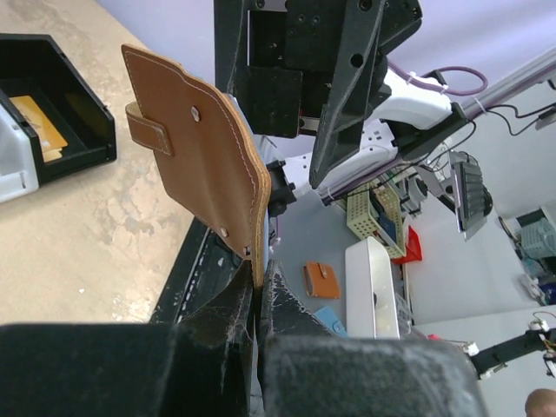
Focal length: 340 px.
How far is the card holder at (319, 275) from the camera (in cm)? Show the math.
True size: about 8.0 cm
Edge pixels: (321, 263), (321, 297)
Size in pixels = 297 - 263 = 34 px
Distance from the camera = focal length * true size / size in pixels = 340 * 8.0 / 34 = 80.0 cm
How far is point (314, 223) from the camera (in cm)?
88.8
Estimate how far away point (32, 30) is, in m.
0.537
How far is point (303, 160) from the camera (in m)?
0.595
